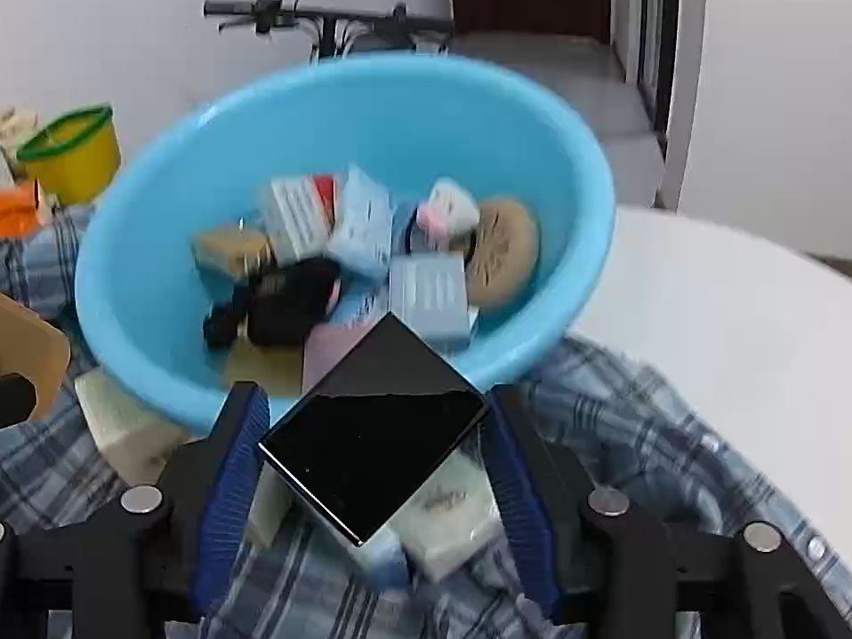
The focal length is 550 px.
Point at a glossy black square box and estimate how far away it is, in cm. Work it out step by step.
Location: (376, 448)
Edges: (322, 379), (426, 480)
Size in the image = √((426 − 322)² + (480 − 379)²) = 145 px
Physical size ≈ 3.1 cm
Depth = focal length × physical size / size in the image = 550 × 3.1 / 145 = 11.8 cm
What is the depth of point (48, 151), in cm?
55.3
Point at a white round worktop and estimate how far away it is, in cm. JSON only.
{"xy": [772, 319], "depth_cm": 34.2}
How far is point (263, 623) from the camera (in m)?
0.217
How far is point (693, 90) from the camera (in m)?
1.301
